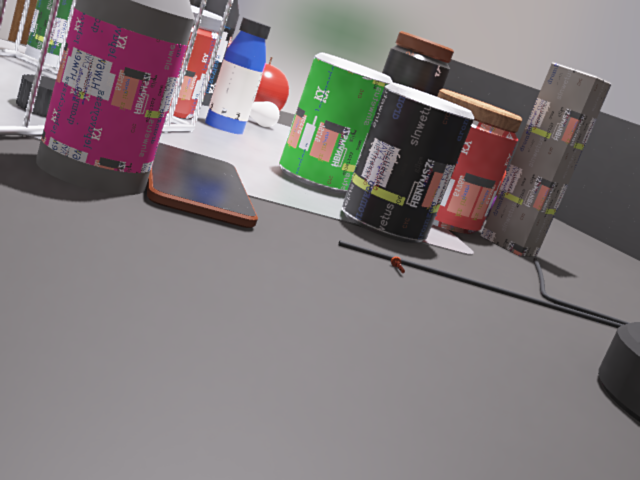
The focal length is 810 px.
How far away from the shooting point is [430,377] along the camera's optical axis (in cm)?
38.7

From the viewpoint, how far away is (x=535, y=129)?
73.1cm

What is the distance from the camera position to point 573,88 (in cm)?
70.9

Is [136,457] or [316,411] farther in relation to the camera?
[316,411]

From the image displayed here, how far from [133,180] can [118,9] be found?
104 mm

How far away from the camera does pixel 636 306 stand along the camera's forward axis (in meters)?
0.71

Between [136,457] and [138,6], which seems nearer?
[136,457]

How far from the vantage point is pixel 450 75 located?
4.215 feet

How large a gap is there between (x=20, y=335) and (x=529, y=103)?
98.3 centimetres

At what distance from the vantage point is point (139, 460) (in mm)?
244

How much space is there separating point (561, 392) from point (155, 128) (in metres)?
0.28

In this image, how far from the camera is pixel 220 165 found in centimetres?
62.8

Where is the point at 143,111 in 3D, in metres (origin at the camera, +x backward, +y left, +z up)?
(-0.484, 0.106, 0.077)

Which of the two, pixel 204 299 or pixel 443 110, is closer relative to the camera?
pixel 204 299

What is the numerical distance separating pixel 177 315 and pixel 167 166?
232 mm

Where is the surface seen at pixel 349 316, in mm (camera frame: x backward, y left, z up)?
(-430, -16, -41)

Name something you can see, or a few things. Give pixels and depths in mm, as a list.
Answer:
- phone [199, 186]: 544 mm
- can [332, 123]: 696 mm

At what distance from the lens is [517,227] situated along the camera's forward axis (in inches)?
29.15
